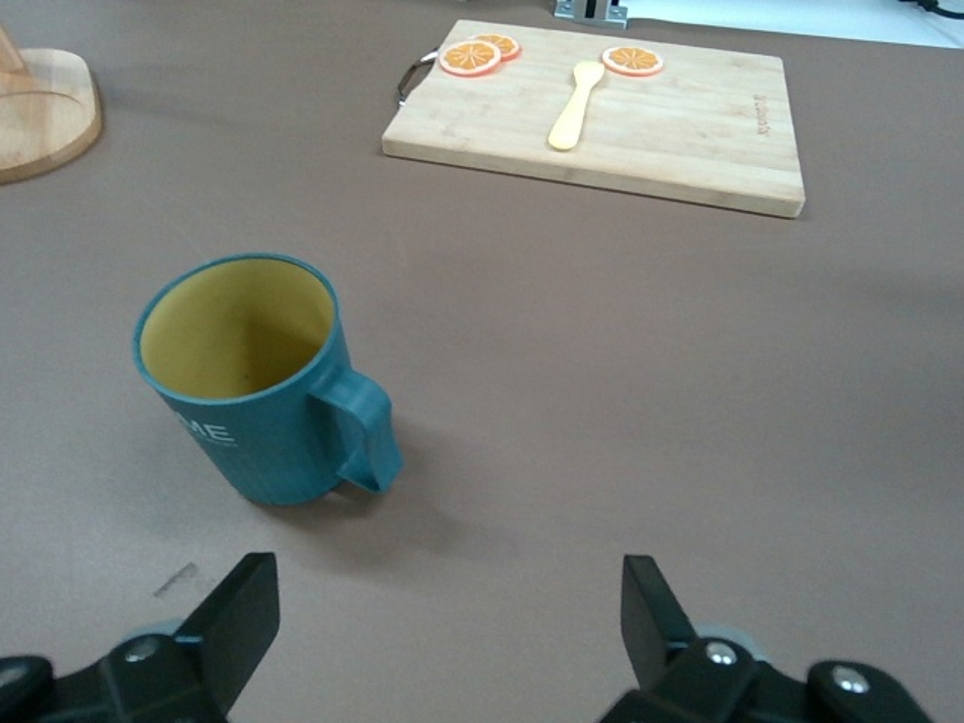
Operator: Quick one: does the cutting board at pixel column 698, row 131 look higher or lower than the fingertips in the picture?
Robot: Higher
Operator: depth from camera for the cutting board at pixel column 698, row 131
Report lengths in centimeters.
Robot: 48
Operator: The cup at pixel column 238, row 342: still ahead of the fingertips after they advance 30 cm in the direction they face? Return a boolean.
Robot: False
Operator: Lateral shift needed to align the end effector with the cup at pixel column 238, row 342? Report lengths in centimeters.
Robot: left: 11
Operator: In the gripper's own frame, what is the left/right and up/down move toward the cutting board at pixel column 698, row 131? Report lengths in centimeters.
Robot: right: 19 / up: 23
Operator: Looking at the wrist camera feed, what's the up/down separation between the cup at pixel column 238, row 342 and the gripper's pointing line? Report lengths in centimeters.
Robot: up: 6
